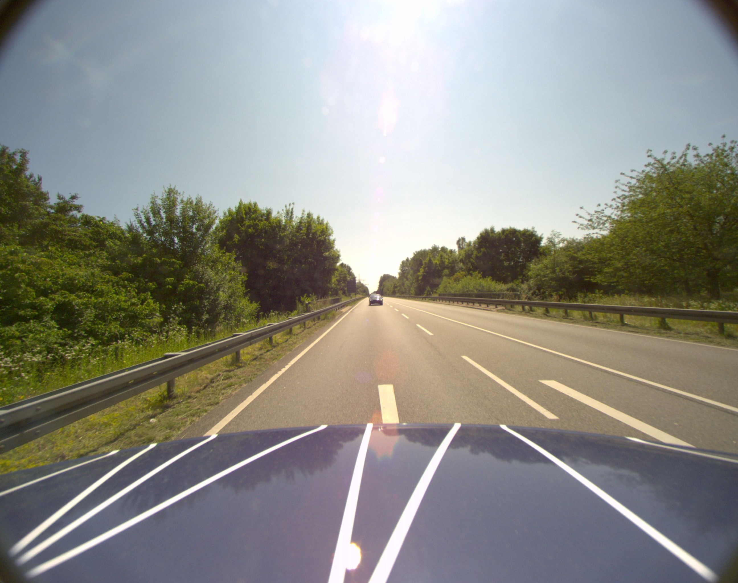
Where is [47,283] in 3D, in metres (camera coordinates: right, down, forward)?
(-7.08, -0.25, 5.68)

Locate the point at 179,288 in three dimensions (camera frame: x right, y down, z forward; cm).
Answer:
(-660, -21, 894)

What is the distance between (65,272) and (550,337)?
13.9m

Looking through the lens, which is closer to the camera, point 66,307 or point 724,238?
point 66,307

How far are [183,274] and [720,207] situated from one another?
21.0m

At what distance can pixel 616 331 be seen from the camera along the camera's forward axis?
8974 millimetres

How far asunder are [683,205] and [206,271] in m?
20.4

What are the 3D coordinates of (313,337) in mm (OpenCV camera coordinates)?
(-2234, 1674, 10079)

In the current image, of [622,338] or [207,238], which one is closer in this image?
[622,338]

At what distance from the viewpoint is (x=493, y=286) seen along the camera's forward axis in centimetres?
3111

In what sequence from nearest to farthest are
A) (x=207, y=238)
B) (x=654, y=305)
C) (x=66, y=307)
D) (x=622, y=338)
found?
(x=66, y=307)
(x=622, y=338)
(x=207, y=238)
(x=654, y=305)

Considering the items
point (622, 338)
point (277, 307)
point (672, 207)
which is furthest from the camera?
point (277, 307)

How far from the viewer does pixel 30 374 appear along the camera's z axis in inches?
163

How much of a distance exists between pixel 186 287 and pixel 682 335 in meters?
15.6

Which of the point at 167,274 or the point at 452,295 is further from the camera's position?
the point at 452,295

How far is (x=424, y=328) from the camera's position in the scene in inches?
440

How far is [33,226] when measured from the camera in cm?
1065

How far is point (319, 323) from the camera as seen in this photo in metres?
14.3

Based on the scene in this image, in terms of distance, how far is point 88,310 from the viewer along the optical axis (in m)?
6.01

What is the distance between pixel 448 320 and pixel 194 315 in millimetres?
11443

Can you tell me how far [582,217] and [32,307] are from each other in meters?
24.7

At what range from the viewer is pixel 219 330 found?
895cm

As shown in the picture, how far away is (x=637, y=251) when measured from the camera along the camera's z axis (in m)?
13.8
